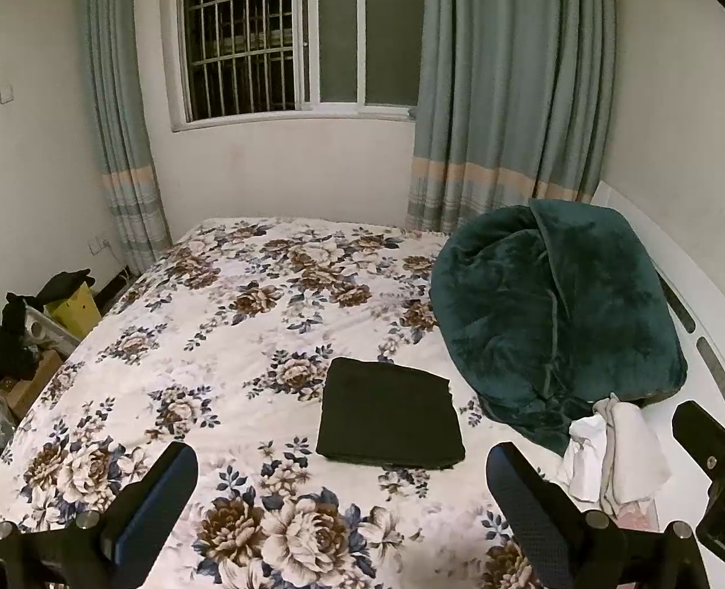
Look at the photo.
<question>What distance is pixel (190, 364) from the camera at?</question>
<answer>1.02 m.</answer>
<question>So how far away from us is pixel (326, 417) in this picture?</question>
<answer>0.84 m.</answer>
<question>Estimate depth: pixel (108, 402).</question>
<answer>0.86 m.</answer>
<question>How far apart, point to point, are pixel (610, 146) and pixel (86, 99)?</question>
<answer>3.12 m.</answer>
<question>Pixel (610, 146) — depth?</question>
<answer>1.40 m.</answer>
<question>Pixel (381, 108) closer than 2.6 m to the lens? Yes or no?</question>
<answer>Yes.</answer>
